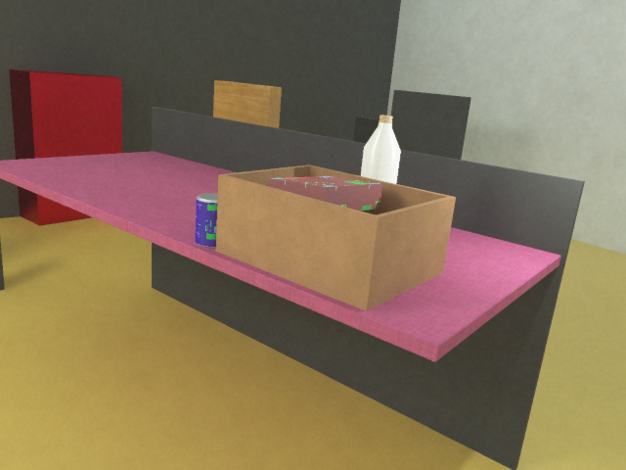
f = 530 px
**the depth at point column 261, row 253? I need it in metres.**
1.08

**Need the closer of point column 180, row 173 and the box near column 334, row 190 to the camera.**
box near column 334, row 190

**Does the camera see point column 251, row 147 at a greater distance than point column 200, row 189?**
Yes.

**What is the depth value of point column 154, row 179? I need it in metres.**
1.82

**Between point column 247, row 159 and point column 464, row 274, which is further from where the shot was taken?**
point column 247, row 159

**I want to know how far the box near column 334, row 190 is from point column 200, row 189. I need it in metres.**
0.82

